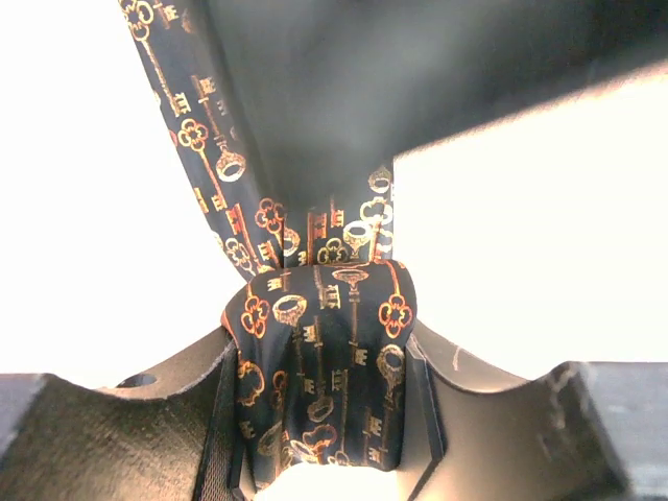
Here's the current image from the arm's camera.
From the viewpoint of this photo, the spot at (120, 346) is 6 in away.
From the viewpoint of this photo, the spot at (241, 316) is 4 in away.
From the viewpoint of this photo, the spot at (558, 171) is 6 in away.
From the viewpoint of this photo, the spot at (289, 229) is 5 in away.
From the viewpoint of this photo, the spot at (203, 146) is 5 in away.
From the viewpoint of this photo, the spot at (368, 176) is 5 in away.
